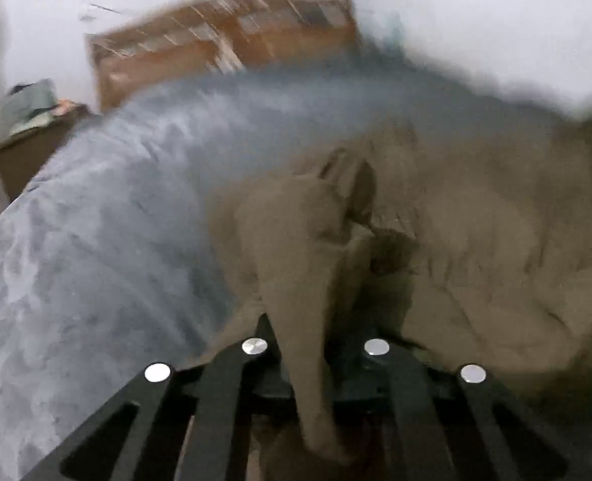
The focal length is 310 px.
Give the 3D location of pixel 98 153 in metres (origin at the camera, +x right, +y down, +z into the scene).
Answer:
(-0.649, -0.269, 0.847)

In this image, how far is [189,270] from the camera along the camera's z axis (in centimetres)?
37.5

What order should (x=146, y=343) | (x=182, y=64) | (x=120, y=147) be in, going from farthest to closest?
(x=182, y=64) → (x=120, y=147) → (x=146, y=343)

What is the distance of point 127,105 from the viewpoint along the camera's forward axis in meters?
1.385

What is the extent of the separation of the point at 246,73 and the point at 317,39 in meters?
0.650

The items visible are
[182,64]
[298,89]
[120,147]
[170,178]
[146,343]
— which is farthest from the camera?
[182,64]

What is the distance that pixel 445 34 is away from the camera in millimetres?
1280

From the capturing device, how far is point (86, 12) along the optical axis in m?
1.361

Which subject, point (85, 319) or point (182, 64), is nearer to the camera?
point (85, 319)

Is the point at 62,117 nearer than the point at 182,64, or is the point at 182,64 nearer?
the point at 62,117

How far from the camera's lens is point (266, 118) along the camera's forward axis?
3.238 feet

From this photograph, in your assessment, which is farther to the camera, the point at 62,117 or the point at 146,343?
the point at 62,117

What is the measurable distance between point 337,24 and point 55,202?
2217 millimetres

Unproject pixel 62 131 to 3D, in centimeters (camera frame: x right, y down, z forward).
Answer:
(-138.1, -60.3, 138.2)

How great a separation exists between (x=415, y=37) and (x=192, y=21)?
146.6cm

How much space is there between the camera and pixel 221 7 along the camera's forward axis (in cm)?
169.0

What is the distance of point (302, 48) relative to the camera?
1901 millimetres

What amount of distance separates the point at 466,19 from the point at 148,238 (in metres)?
1.662

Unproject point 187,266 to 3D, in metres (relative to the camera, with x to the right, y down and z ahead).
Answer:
(-0.138, 0.034, 0.381)

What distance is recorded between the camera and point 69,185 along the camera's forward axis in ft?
2.045

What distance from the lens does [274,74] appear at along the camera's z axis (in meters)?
1.660

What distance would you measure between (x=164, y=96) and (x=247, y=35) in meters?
0.847

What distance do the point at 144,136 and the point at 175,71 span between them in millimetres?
1090
